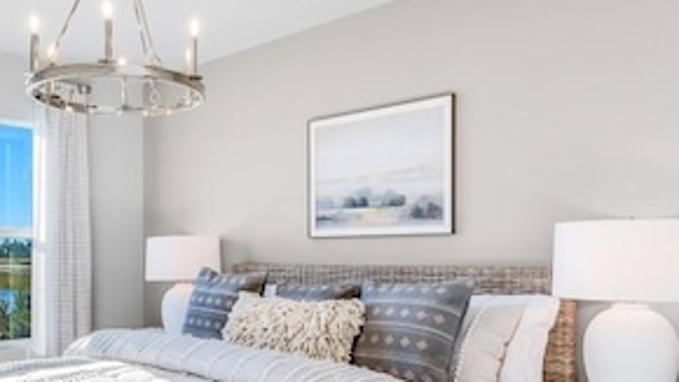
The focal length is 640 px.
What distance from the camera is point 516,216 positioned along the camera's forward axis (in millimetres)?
3179

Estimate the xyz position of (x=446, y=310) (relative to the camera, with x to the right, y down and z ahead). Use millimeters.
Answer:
(405, 490, 2686)

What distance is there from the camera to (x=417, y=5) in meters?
3.53

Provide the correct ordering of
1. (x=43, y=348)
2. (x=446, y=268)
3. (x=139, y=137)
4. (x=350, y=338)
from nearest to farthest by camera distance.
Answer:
(x=350, y=338) → (x=446, y=268) → (x=43, y=348) → (x=139, y=137)

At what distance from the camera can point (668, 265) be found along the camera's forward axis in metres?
2.36

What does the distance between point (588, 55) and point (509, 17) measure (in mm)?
408

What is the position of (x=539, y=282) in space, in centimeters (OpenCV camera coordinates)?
(83, 41, 299)

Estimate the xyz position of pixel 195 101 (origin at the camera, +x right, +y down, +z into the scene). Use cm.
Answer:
(-50, -30, 220)

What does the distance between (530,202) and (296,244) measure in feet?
4.52

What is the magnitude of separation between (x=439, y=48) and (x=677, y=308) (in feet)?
5.17

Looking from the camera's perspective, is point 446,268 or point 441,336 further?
point 446,268

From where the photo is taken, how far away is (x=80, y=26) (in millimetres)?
3626

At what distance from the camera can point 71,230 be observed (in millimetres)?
4099

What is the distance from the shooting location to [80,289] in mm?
4112

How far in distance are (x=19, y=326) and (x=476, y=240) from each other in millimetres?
2945

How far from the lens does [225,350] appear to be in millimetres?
2481

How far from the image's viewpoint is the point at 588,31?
305 centimetres

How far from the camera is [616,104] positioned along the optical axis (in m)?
2.96

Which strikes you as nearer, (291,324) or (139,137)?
(291,324)

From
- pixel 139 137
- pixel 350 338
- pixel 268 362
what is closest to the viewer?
pixel 268 362

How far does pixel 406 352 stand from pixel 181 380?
903mm

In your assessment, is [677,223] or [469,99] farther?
[469,99]

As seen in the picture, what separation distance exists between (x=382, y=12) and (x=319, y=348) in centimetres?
187
